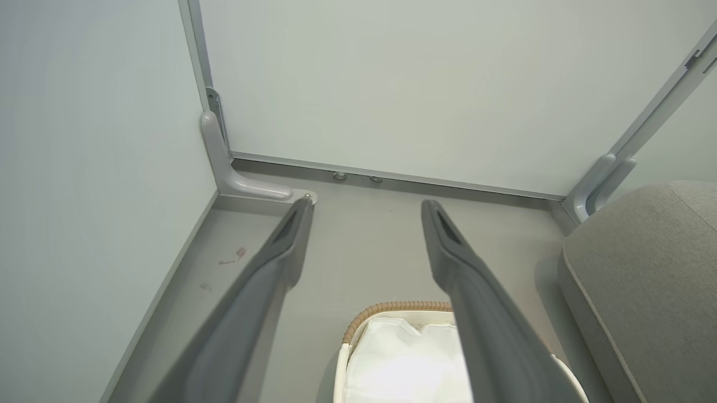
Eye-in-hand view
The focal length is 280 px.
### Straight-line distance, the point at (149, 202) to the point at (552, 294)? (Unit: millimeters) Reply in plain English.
Straight-line distance, the point at (149, 202) to the point at (552, 294): 805 millimetres.

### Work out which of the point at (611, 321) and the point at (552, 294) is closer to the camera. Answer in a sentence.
In this photo, of the point at (611, 321) and the point at (552, 294), the one closer to the camera is the point at (611, 321).

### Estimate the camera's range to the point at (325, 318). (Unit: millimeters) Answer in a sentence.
The photo places the point at (325, 318) at a depth of 504 millimetres.

